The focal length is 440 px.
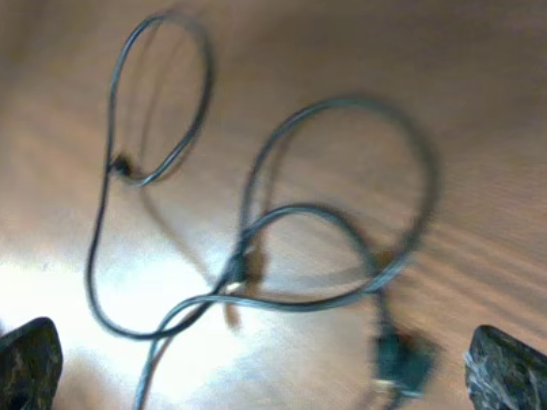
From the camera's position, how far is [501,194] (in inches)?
8.35

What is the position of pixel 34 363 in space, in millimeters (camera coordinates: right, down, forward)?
(-45, 30, 84)

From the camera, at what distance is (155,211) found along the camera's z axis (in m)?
0.40

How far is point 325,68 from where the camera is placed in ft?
0.95

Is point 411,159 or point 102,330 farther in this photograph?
point 102,330

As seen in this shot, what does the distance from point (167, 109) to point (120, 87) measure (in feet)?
0.33

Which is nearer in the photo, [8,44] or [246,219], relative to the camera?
[246,219]

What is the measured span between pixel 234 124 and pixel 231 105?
1.7 centimetres

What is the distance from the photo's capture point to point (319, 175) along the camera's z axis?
283 mm

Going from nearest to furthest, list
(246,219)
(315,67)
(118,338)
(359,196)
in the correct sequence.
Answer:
(359,196)
(315,67)
(246,219)
(118,338)

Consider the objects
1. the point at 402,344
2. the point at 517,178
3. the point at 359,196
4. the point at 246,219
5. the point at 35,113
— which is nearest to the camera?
the point at 517,178

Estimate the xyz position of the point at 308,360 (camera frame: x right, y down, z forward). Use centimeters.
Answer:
(2.1, 9.5, 27.3)

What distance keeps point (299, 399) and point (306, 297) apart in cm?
6.2

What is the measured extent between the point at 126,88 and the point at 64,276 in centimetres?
22.2

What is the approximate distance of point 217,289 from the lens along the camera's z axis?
1.076 ft

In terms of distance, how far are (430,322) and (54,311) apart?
432 millimetres

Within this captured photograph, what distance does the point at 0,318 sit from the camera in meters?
0.60

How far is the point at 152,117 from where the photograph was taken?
0.42 metres

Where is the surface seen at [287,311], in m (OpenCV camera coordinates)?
(0.009, 0.068, 0.287)

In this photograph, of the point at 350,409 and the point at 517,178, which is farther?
the point at 350,409

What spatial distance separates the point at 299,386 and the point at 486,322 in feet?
0.40

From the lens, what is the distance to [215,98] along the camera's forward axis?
0.36m

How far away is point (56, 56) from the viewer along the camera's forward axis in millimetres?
593
